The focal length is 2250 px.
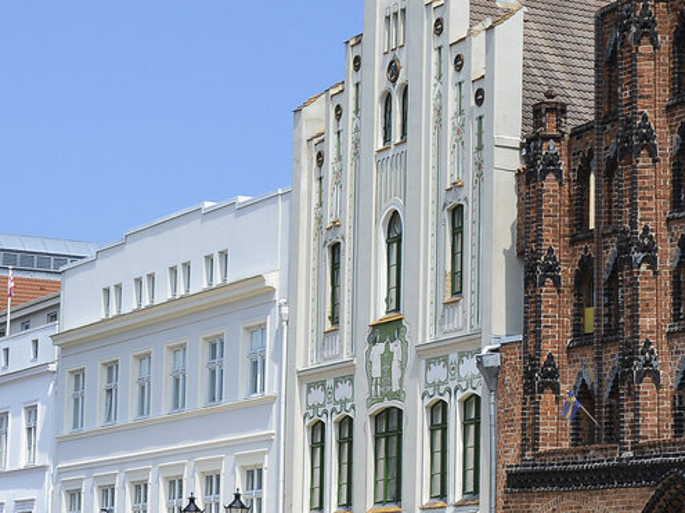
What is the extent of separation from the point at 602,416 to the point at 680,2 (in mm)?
7447

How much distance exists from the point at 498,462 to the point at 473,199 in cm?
533

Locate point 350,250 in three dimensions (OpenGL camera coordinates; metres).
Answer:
(0.18, 0.12, -48.30)

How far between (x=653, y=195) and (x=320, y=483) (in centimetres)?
1263

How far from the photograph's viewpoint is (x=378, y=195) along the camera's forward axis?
155 ft

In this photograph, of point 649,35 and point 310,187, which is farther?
point 310,187

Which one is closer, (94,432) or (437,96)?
(437,96)

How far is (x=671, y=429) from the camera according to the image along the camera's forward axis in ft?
126

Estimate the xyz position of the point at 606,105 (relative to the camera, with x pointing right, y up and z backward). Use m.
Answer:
(4.78, 2.73, -40.74)

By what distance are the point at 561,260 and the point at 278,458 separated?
36.3ft

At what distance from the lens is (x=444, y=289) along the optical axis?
148 ft

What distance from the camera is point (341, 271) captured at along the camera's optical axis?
160 feet

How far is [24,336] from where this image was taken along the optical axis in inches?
2462

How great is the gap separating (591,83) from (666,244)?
294 inches

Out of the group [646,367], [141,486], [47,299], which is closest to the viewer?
[646,367]

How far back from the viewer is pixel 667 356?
38.7 meters

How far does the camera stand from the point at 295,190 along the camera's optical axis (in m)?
50.4

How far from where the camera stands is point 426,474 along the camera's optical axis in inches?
1770

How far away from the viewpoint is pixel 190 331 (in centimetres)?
5423

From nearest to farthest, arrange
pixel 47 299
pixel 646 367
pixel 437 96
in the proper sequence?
pixel 646 367 → pixel 437 96 → pixel 47 299

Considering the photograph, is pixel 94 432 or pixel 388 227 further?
pixel 94 432

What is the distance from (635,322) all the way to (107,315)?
874 inches

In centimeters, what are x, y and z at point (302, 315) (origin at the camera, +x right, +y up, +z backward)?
(-89, -132, -4974)
